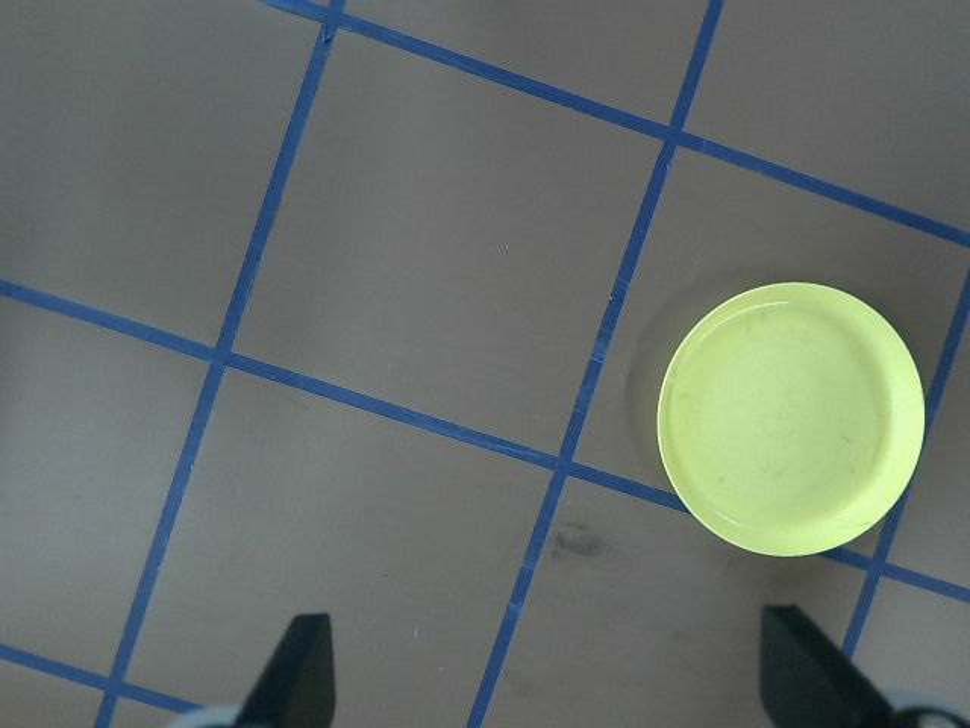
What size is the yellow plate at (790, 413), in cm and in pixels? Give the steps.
Actual size ~ 18.5 cm
Opposite edges: (791, 282), (791, 554)
Apparent size = 554 - 282 = 272 px
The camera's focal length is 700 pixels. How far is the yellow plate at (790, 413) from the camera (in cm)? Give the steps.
Depth = focal length * actual size / apparent size = 700 * 18.5 / 272 = 47.6 cm
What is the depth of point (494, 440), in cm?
48.1
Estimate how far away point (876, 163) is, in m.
0.484
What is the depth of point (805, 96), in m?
0.480
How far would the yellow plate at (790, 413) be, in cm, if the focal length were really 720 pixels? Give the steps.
Depth = focal length * actual size / apparent size = 720 * 18.5 / 272 = 49.0 cm
